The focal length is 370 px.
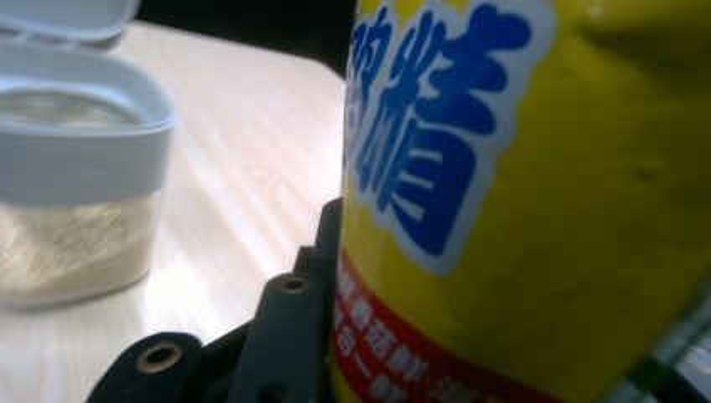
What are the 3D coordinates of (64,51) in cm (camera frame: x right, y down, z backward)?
(-13.5, -7.0, -16.9)

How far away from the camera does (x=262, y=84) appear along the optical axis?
525mm

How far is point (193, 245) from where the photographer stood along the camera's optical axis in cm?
24.6

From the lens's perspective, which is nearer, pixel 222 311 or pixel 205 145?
pixel 222 311

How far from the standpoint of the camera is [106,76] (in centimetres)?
18.2

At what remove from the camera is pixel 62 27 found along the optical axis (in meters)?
0.17

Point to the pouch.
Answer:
(537, 200)

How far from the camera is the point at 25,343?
0.16m

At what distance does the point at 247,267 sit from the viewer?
9.82 inches

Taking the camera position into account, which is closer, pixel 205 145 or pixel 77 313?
pixel 77 313

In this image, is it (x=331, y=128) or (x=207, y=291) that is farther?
(x=331, y=128)

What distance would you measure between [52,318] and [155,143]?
105 mm

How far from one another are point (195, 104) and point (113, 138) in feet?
0.96

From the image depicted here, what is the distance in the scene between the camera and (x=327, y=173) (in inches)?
15.72

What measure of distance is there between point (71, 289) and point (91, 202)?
0.06 m

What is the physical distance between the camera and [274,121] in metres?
0.45

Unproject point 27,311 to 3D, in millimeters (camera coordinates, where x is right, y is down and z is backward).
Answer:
(-157, 53, -174)

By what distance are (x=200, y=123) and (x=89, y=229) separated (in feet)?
0.79
